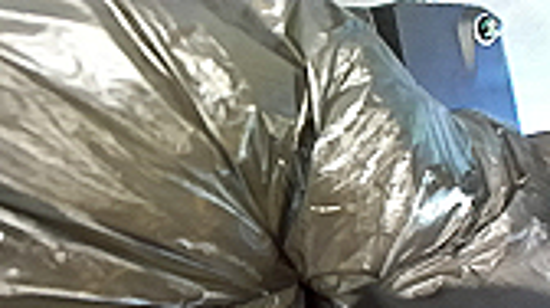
[request] Could you estimate how far the trash bag at [368, 155] is from the camera?
[reply] ~119 mm.
[request] I need the actual distance from point [309, 80] to the trash bag at [368, 155], not the on-screen one.
[reply] ~39 mm.
[request] What's the distance to point [456, 57] from the camera position?
[reply] ~526 mm.
[request] hey which is further back, point [463, 60] or point [414, 191]
[reply] Point [463, 60].
[request] Could you estimate how far point [309, 80] is from the camera?
[reply] ~124 mm.
[request] Distance from camera to point [381, 181]: does it exceed 63 mm?
[reply] Yep.
[request] Find the distance between point [240, 289] and the camera.
[reply] ~123 mm.
